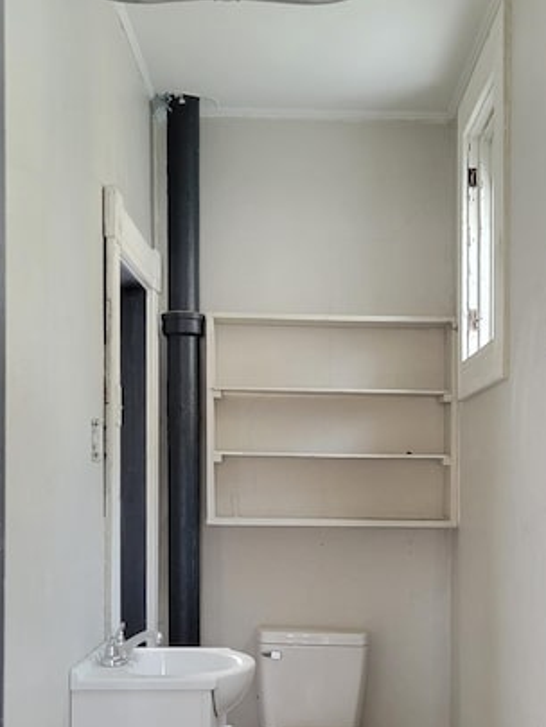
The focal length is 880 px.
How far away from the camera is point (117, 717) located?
83.1 inches

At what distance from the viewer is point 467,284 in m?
3.31

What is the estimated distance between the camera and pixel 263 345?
3570mm

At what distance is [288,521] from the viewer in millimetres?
3282

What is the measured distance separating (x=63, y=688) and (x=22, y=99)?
4.26 ft

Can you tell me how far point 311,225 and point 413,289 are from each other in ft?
1.59

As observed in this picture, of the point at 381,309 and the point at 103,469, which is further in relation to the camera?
the point at 381,309

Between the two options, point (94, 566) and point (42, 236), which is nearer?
point (42, 236)

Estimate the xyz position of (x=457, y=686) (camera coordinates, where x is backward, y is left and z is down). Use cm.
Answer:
(-320, -70, 124)

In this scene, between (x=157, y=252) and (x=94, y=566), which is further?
(x=157, y=252)

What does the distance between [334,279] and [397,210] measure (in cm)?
37

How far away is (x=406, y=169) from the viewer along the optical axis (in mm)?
3658

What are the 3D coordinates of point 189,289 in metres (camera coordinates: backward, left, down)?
(-3.45, 0.31, -0.26)

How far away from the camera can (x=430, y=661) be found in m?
3.37

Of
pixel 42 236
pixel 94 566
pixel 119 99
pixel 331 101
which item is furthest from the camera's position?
pixel 331 101

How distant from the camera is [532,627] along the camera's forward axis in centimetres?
207

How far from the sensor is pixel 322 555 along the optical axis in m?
3.43

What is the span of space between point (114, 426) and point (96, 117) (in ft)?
2.79

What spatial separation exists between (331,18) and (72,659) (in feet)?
6.82

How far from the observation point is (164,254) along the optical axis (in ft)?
11.5

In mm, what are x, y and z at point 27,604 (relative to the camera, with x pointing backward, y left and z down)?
(-1788, 498, 493)

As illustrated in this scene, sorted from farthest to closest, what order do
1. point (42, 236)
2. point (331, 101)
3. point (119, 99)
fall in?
point (331, 101) > point (119, 99) > point (42, 236)

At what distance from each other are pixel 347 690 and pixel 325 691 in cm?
8
